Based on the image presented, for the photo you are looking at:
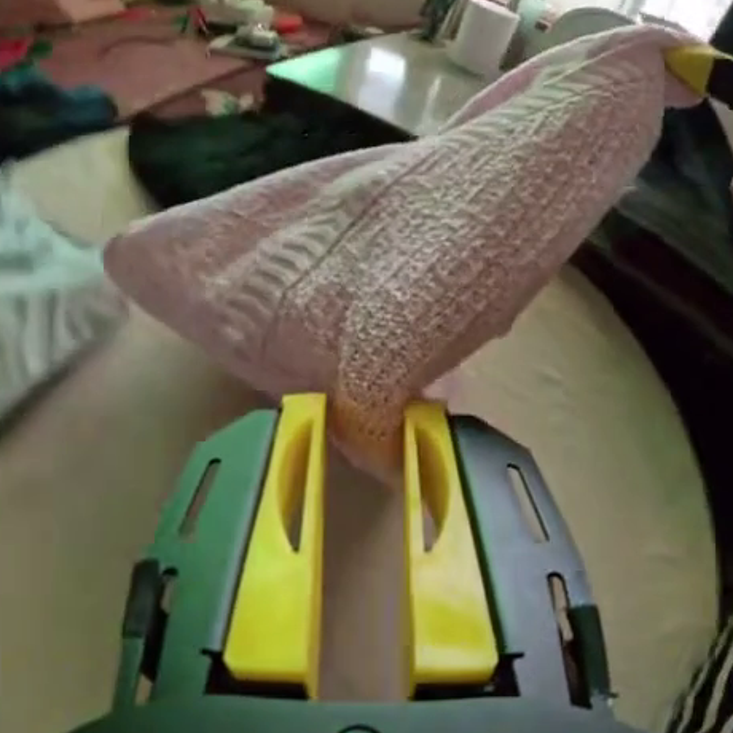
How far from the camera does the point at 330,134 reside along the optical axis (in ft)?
1.87

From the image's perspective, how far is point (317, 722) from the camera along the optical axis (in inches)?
1.76

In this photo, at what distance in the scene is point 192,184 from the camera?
425 millimetres

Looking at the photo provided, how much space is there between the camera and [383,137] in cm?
61.5

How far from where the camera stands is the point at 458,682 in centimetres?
5.8

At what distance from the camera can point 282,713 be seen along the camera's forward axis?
0.05 metres
